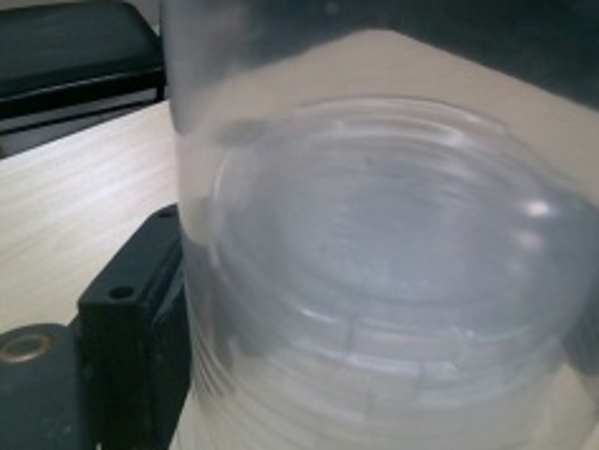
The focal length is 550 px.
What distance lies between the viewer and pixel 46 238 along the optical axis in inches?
12.93

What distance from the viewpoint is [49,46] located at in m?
1.050

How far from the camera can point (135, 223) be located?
0.339 meters

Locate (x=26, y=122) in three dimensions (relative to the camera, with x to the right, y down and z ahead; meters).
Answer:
(-0.640, -0.242, 1.306)

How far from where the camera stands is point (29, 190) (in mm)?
361

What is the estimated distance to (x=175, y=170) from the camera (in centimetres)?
38.1

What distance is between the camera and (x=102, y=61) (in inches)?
39.83

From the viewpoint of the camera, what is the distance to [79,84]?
98.8cm

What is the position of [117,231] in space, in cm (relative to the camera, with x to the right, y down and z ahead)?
(-10.8, 0.3, 33.4)

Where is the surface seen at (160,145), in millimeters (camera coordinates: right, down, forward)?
(-101, -58, 404)

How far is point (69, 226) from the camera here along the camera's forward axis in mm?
337

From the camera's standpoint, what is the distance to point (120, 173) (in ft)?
1.241
